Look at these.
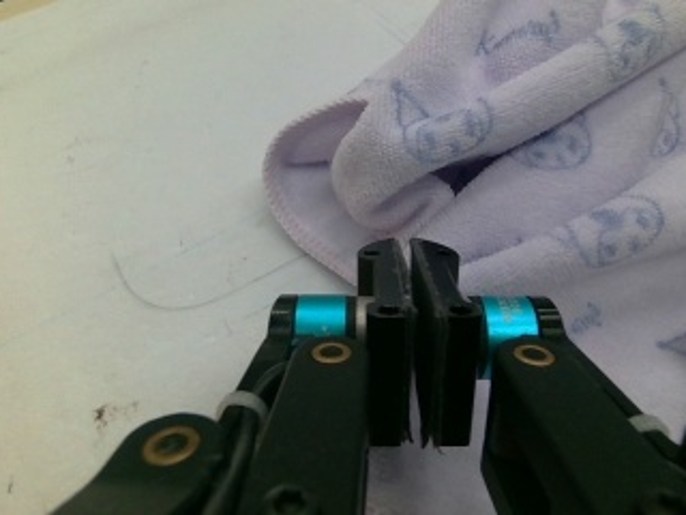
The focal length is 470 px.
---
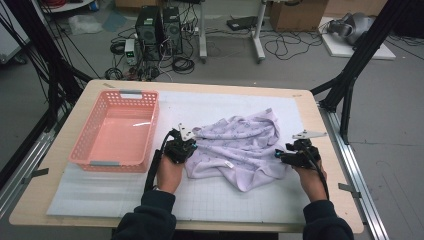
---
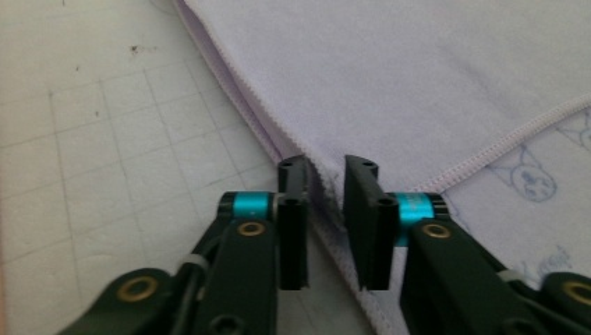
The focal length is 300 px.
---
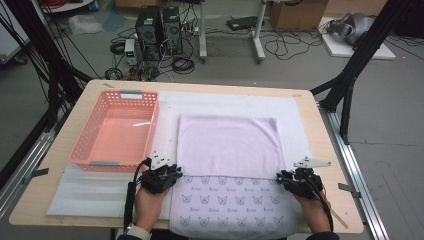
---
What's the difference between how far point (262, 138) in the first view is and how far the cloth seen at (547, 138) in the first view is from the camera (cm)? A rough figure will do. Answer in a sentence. The distance from the camera to point (262, 138) in the first view exceeds that to the cloth seen at (547, 138) in the first view by 4 cm.
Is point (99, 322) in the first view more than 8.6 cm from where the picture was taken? yes
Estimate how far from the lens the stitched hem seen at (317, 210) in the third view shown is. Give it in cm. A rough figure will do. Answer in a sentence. Relative to the camera, the stitched hem seen at (317, 210) in the third view shown sits at a depth of 10 cm.
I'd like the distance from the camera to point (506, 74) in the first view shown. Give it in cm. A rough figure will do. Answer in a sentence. From where the picture was taken, point (506, 74) in the first view shown is about 14 cm away.
